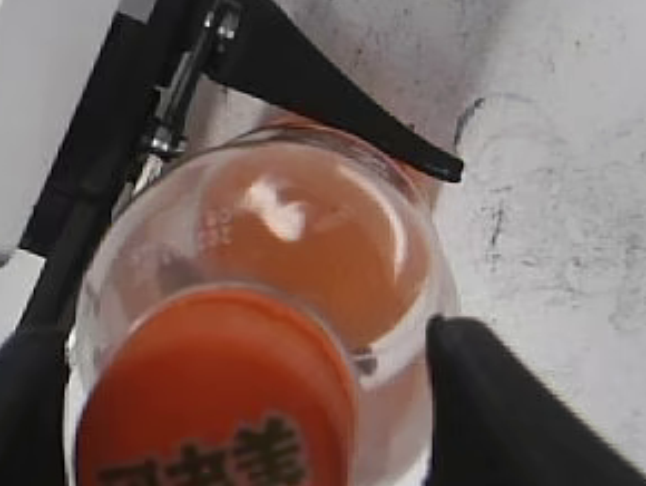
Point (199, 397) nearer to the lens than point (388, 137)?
Yes.

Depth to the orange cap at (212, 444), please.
11.1 cm.

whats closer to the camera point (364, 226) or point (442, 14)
Point (364, 226).

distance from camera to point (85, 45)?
19.1 cm.

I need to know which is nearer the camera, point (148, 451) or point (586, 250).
Point (148, 451).

